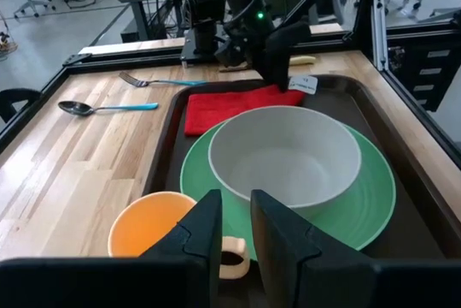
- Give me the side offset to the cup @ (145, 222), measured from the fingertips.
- 76 mm left
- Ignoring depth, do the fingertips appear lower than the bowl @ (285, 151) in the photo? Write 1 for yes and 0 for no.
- 1
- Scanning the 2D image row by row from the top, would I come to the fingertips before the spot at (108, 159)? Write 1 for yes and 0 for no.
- 0
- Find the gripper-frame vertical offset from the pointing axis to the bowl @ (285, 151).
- 71 mm down
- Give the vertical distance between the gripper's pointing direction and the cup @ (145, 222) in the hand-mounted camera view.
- 94 mm down
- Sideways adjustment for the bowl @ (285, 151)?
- 90 mm right
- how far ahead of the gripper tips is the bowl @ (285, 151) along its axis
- 276 mm
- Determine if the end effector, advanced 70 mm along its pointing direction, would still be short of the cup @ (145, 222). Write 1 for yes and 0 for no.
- 1
